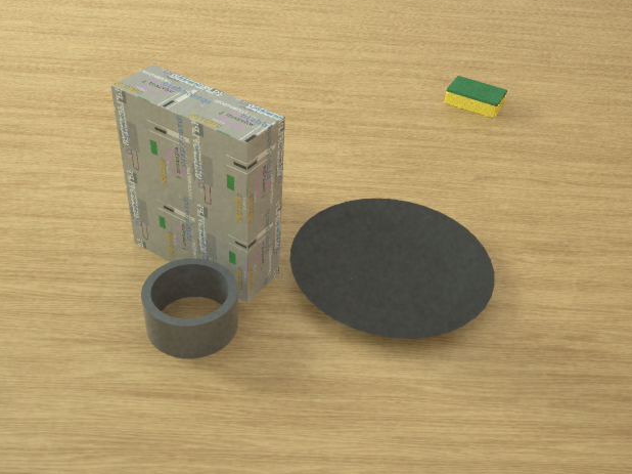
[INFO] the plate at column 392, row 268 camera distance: 76.4 cm
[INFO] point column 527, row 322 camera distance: 71.8 cm
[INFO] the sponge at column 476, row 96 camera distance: 104.7 cm
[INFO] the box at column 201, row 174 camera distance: 63.9 cm
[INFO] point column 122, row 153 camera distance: 69.3 cm
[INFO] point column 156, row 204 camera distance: 70.8 cm
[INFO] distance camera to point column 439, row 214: 82.8 cm
